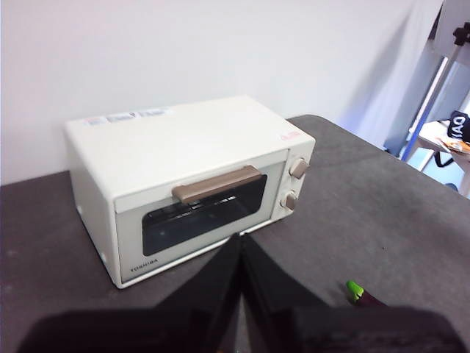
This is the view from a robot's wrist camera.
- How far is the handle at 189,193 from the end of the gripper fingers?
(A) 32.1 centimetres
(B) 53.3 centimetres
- A
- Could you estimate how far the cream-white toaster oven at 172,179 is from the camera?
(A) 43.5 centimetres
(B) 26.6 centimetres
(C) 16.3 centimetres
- A
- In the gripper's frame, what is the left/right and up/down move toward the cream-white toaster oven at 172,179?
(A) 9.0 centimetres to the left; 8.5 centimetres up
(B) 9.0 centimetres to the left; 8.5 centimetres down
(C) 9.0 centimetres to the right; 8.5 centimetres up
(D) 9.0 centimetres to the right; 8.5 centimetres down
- B
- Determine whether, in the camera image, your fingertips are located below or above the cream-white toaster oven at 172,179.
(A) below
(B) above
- A
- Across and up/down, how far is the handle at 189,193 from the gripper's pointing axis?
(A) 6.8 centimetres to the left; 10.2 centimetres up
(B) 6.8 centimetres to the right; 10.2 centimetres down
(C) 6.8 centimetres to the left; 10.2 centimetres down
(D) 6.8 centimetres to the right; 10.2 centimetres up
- C
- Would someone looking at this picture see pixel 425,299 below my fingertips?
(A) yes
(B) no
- A
